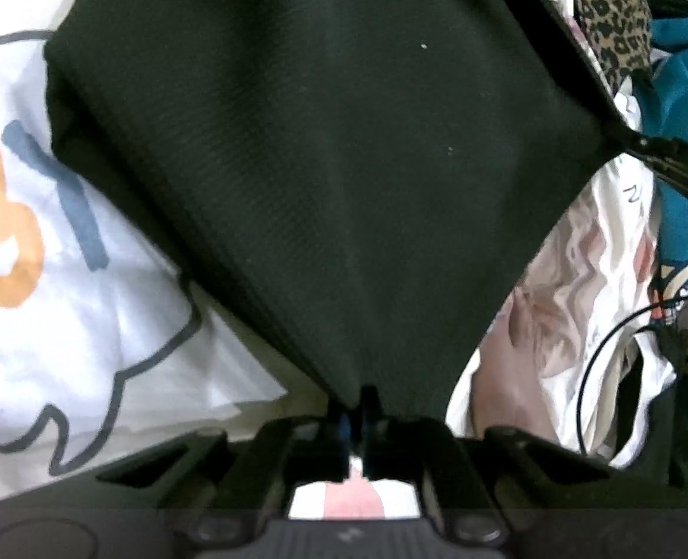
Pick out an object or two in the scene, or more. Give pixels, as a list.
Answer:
- black garment (329, 115)

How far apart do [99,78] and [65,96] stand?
0.053 feet

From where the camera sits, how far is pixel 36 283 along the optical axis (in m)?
0.10

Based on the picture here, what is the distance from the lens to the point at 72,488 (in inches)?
2.45

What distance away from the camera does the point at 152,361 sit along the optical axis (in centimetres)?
13.2

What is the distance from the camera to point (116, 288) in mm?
123

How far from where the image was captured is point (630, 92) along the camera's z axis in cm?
39.9

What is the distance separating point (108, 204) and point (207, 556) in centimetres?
10.6

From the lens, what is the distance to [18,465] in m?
0.10

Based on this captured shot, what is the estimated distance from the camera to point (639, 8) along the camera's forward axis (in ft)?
1.00

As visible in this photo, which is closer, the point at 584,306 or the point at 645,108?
the point at 584,306

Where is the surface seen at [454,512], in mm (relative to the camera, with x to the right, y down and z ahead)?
(17, 37, 61)

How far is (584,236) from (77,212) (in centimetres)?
36.1

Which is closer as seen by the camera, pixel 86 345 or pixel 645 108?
pixel 86 345

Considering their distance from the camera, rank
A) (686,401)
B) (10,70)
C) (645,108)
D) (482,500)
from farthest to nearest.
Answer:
(645,108), (686,401), (10,70), (482,500)

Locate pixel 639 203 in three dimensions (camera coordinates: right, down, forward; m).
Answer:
(0.314, -0.082, 0.383)

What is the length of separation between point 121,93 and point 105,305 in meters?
0.06

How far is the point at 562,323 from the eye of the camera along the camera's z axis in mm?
324
